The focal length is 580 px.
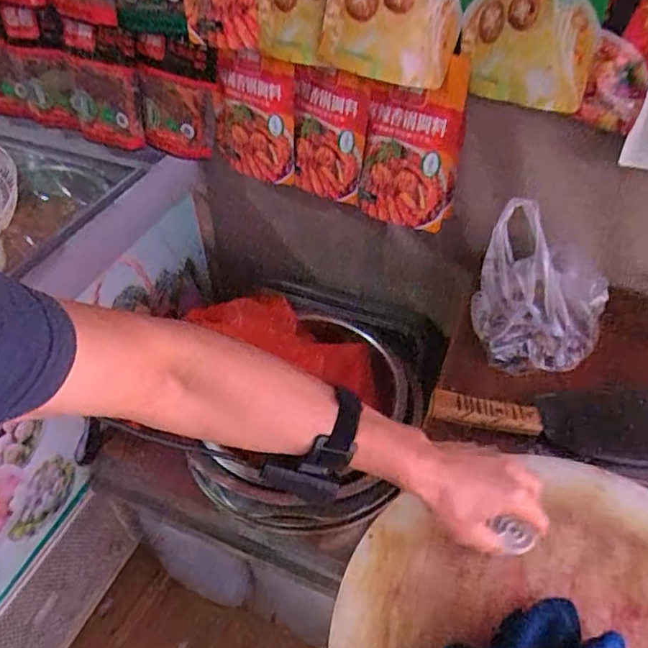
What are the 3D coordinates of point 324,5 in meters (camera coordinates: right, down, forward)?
(0.000, -0.434, 0.788)

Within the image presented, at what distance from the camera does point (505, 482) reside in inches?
19.76

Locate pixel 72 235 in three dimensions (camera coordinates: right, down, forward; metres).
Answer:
(-0.566, -0.200, 1.305)

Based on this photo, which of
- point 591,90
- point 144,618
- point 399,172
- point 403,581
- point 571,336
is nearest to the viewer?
point 403,581

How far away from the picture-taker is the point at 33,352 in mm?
310

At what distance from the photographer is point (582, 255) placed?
0.941m

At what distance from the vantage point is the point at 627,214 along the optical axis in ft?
2.749

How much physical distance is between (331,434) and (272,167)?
27.57 inches

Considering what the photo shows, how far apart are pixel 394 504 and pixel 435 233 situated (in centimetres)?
48.0

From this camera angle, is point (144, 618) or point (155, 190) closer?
point (155, 190)

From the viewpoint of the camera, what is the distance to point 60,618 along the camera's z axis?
3.778 ft

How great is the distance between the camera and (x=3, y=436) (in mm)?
869

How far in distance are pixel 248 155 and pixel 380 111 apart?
0.285 meters

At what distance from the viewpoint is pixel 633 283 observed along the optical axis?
36.42 inches

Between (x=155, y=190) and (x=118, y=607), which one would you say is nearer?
(x=155, y=190)

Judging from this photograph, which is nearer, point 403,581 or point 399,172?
point 403,581

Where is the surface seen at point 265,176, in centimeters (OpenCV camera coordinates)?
(-10.8, -27.5, 107.7)

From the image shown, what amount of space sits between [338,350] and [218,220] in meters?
0.394

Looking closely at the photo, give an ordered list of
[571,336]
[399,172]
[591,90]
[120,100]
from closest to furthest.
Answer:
[591,90]
[571,336]
[399,172]
[120,100]

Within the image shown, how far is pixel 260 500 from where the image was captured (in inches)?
32.78

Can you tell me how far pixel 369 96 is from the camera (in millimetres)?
866

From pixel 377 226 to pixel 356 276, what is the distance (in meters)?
0.136

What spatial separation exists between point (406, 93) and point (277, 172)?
31.4cm
